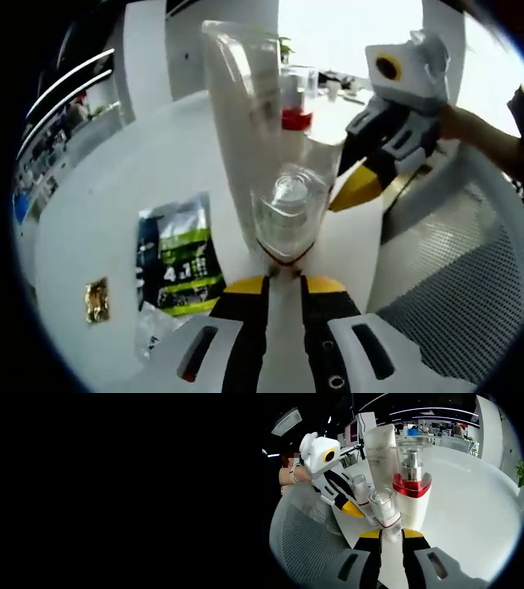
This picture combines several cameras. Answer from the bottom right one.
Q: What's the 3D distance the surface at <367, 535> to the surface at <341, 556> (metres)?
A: Close to 0.042 meters.
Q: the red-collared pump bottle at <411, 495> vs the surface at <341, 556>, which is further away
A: The red-collared pump bottle at <411, 495> is further away.
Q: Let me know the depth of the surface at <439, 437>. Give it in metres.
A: That's 1.949 meters.
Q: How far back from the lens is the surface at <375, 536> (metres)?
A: 0.082 meters from the camera.
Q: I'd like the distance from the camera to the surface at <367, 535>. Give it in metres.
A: Close to 0.083 meters.
